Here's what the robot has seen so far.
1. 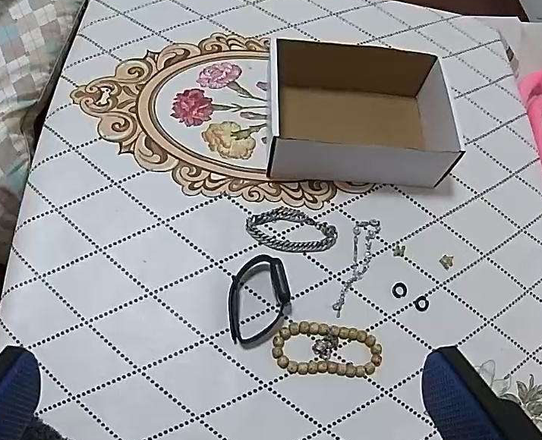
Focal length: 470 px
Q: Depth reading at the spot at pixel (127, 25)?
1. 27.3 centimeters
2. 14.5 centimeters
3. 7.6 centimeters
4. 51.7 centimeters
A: 4. 51.7 centimeters
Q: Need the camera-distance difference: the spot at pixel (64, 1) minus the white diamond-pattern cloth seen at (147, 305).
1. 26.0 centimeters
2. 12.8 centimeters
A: 2. 12.8 centimeters
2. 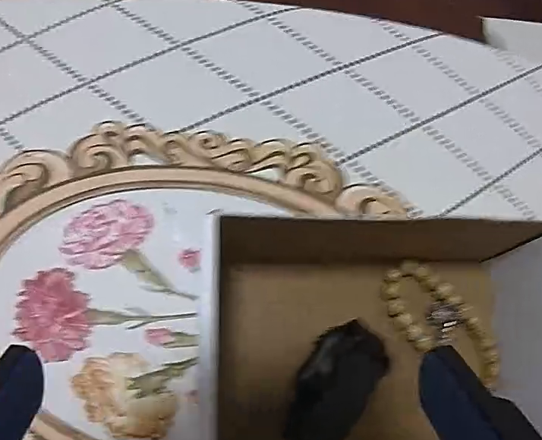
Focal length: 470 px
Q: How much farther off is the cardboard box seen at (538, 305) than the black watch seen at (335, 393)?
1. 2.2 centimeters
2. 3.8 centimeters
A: 2. 3.8 centimeters
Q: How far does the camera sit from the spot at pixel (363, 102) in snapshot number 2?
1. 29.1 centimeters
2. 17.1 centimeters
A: 1. 29.1 centimeters
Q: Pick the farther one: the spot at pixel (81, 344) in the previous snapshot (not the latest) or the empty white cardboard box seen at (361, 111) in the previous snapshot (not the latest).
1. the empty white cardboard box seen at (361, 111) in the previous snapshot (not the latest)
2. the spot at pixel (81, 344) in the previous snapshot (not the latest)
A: 1. the empty white cardboard box seen at (361, 111) in the previous snapshot (not the latest)
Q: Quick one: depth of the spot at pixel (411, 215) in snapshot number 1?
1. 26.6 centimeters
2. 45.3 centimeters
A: 2. 45.3 centimeters
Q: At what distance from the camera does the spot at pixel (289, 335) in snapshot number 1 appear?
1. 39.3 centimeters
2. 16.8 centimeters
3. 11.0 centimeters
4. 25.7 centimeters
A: 1. 39.3 centimeters
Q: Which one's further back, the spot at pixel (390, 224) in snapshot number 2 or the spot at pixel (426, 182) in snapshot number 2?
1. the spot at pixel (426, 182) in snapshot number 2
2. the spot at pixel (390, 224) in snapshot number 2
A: 1. the spot at pixel (426, 182) in snapshot number 2
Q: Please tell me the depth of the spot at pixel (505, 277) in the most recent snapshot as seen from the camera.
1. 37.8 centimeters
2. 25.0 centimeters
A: 2. 25.0 centimeters
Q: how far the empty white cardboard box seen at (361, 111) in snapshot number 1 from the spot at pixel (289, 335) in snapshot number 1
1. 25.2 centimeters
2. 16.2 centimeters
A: 1. 25.2 centimeters
